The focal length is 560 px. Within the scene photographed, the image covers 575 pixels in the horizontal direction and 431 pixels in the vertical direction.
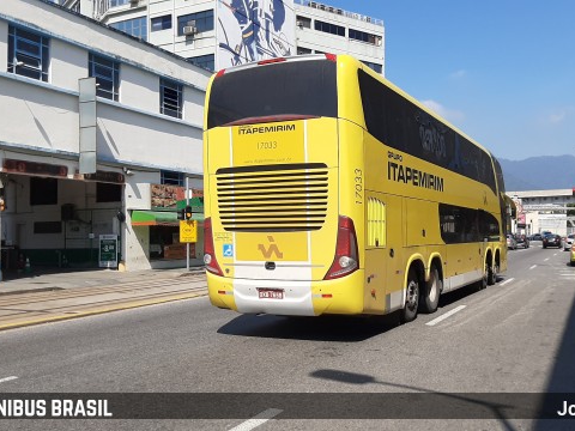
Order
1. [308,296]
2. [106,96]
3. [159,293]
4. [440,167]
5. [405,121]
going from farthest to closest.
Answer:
[106,96], [159,293], [440,167], [405,121], [308,296]

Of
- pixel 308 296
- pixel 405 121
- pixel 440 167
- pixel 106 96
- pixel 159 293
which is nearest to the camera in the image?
pixel 308 296

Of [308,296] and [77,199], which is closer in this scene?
[308,296]

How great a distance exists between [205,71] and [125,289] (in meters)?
16.2

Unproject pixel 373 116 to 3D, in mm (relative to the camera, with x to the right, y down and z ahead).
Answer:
(1299, -1496, 8495)

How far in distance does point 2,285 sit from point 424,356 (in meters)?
15.6

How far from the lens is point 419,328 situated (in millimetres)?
9321

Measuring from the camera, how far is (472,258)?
555 inches

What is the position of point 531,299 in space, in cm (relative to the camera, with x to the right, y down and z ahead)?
(590, 205, 1342)

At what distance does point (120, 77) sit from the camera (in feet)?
82.9

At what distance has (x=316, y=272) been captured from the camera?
7.94 m

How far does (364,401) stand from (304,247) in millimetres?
2996

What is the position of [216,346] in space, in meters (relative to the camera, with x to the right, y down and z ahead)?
(-1.01, 1.87, 8.10)

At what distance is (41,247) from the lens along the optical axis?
29.4 metres

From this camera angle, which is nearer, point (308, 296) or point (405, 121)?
point (308, 296)

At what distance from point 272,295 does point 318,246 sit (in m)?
1.00

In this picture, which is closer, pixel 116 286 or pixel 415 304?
pixel 415 304

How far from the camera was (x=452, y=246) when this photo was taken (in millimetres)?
12288

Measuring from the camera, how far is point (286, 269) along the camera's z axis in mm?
8126

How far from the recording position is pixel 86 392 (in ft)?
19.3

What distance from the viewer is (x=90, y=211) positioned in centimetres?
2749

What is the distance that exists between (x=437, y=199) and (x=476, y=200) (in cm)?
397

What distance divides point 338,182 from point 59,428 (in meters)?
4.55
